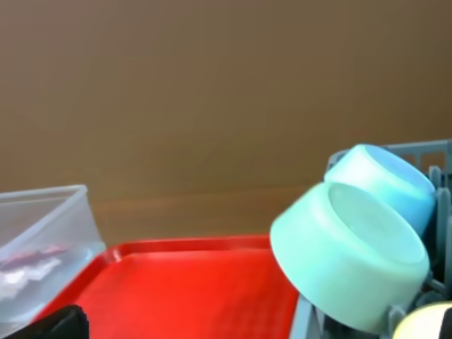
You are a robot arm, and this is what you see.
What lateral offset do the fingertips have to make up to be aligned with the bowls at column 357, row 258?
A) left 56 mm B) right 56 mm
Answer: B
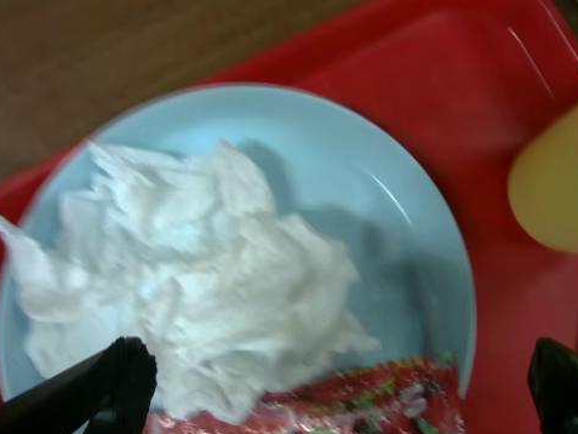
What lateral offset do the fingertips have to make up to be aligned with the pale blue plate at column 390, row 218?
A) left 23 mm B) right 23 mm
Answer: B
